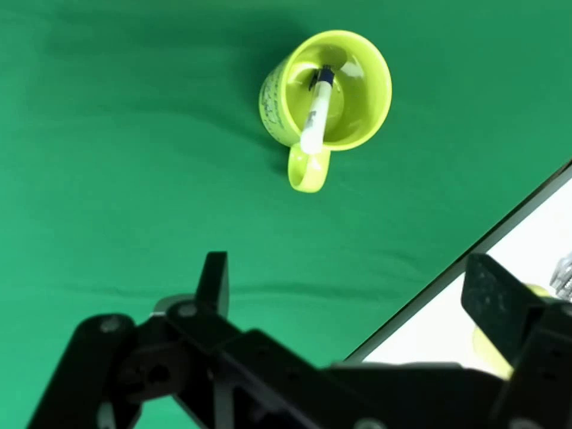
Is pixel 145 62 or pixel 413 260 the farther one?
pixel 413 260

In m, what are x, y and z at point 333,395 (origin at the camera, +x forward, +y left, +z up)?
(0.076, -0.008, -0.032)

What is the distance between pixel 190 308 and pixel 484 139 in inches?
17.13

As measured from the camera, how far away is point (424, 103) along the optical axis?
44.5 cm

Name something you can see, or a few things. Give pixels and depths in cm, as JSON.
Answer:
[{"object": "mug", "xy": [272, 110], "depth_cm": 35.1}, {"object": "marker", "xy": [316, 115], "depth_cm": 31.9}]

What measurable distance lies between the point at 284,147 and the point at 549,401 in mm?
355

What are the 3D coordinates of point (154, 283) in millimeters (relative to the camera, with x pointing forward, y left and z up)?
(403, 123, -64)

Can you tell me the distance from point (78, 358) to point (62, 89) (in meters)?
0.336

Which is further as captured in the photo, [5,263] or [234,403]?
[5,263]

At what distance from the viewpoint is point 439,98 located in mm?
448

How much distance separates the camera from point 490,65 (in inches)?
18.02

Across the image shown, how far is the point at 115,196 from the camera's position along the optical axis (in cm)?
38.5

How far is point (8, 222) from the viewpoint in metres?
0.366

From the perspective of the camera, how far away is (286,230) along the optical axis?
0.427 m

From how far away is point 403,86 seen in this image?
0.437 meters

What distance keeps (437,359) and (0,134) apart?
1.611 ft

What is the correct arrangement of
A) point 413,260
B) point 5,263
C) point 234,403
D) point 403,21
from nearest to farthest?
point 234,403 → point 5,263 → point 403,21 → point 413,260

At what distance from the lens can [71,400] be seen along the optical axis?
3.22 inches
